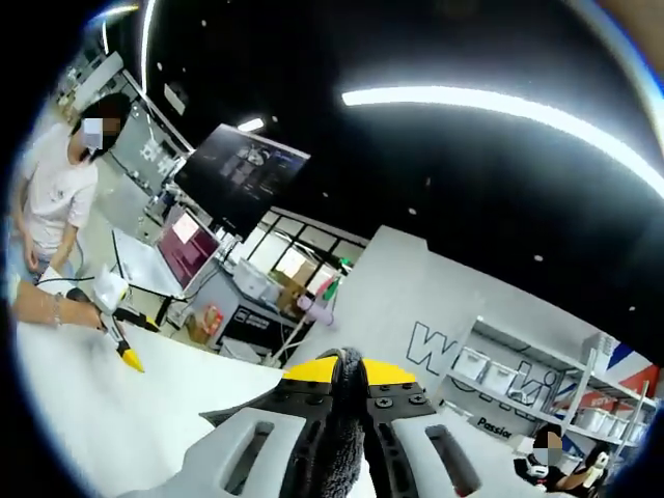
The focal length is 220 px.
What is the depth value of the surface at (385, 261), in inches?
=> 118.3 inches
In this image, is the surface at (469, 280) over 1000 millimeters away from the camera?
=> yes
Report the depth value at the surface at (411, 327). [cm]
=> 254.1 centimeters
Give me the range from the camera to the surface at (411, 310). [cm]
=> 263.7 centimeters
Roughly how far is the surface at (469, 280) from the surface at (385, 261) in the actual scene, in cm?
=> 119.2 centimeters
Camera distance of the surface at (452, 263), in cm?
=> 274.6 centimeters
